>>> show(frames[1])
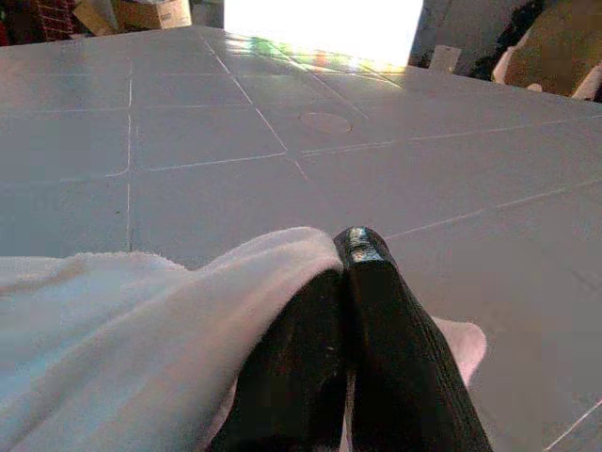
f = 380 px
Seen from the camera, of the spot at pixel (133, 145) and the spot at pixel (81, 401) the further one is the spot at pixel (133, 145).
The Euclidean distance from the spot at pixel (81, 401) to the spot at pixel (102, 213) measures 16 centimeters.
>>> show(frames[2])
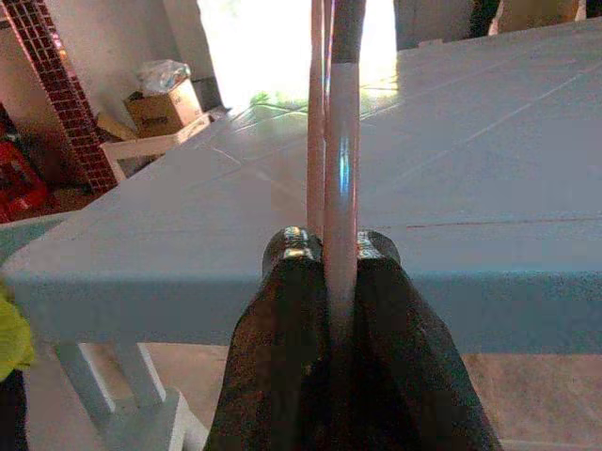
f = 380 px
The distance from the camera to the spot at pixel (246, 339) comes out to 6 centimeters.
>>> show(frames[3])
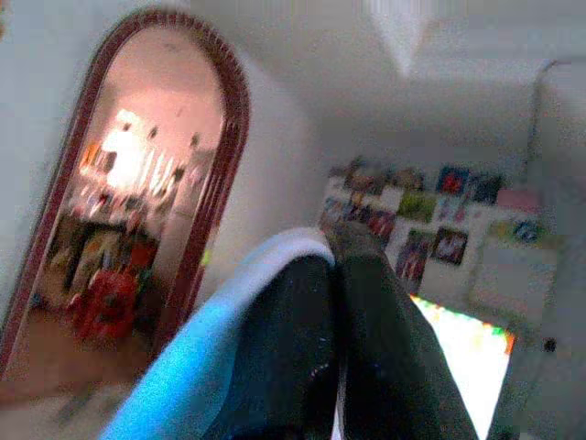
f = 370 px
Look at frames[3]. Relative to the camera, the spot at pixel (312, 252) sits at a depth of 7 centimeters.
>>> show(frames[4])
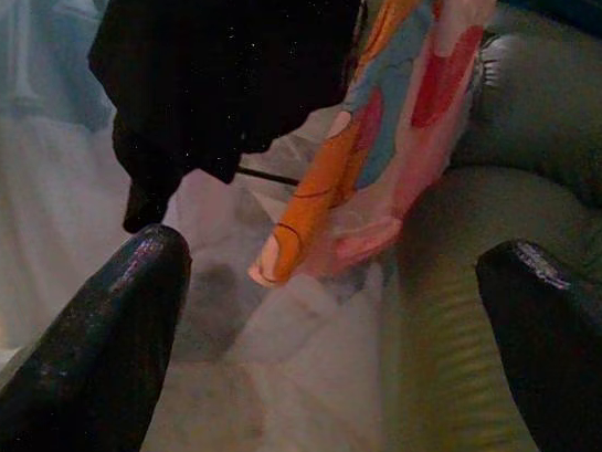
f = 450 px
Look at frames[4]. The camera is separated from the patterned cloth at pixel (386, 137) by 51 centimeters.
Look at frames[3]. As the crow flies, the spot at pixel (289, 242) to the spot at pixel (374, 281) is 2 centimeters.
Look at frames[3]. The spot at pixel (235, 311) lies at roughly 7 centimeters from the camera.
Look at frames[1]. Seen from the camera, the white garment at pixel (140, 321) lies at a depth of 7 centimeters.
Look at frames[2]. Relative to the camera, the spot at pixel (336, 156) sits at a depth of 8 centimeters.
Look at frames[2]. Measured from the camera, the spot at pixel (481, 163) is 22 centimeters away.
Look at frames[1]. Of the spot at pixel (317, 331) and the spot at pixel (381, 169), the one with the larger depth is the spot at pixel (381, 169).
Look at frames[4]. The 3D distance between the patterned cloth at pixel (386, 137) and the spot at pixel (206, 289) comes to 53 centimeters.
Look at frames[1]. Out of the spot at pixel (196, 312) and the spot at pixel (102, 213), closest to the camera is the spot at pixel (196, 312).
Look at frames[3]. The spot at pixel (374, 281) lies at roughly 7 centimeters from the camera.
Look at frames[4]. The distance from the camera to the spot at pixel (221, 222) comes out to 102 centimeters.
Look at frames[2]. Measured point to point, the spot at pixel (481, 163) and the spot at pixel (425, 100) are 20 centimeters apart.
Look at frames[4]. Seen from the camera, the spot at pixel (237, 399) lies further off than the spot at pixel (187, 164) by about 31 centimeters.
